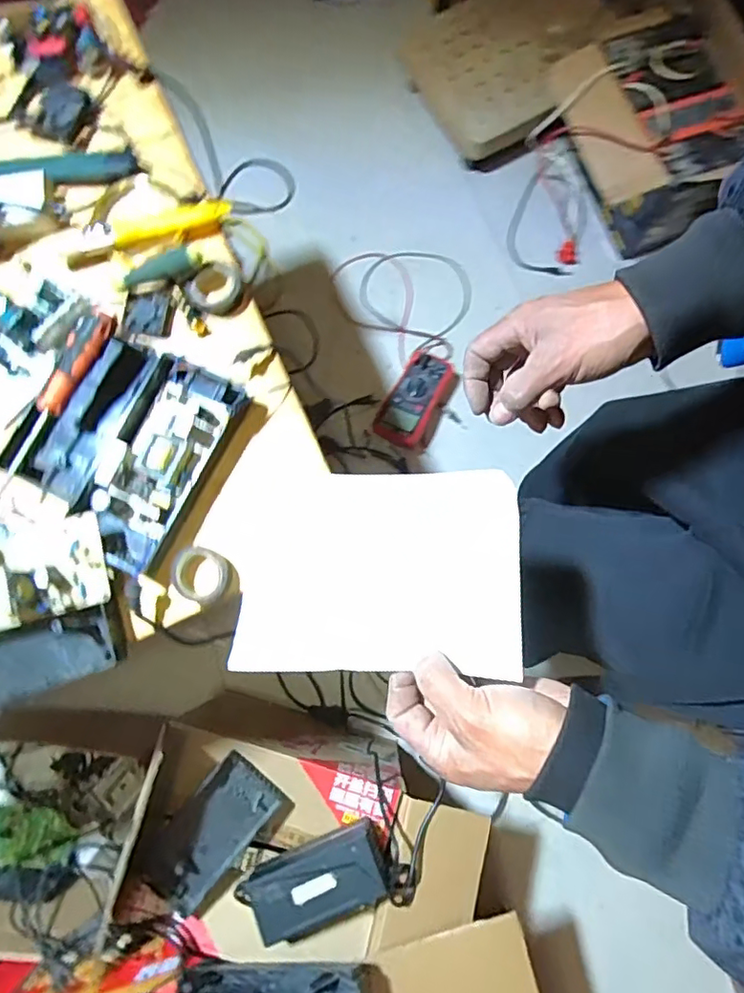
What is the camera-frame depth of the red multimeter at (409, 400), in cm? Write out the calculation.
Edge pixels: (438, 356), (394, 446)
Real size across the line of sight ≈ 19.1 cm
Size in pixels = √((438 − 394)² + (446 − 356)²) = 100 px
Focal length ≈ 540 px
Distance from the camera = focal length × real size / size in pixels = 540 × 19.1 / 100 = 103.1 cm
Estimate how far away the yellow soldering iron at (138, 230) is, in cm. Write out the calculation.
Edge pixels: (68, 253), (231, 211)
Real size across the line of sight ≈ 15.8 cm
Size in pixels = √((231 − 68)² + (253 − 211)²) = 168 px
Distance from the camera = focal length × real size / size in pixels = 540 × 15.8 / 168 = 50.8 cm
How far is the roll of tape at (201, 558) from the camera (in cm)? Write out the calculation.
Edge pixels: (170, 575), (232, 575)
Real size across the line of sight ≈ 5.1 cm
Size in pixels = 232 − 170 = 62 px
Distance from the camera = focal length × real size / size in pixels = 540 × 5.1 / 62 = 44.4 cm
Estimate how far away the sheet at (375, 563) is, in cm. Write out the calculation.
Edge pixels: (242, 576), (520, 576)
Real size across the line of sight ≈ 18.3 cm
Size in pixels = 520 − 242 = 278 px
Distance from the camera = focal length × real size / size in pixels = 540 × 18.3 / 278 = 35.5 cm
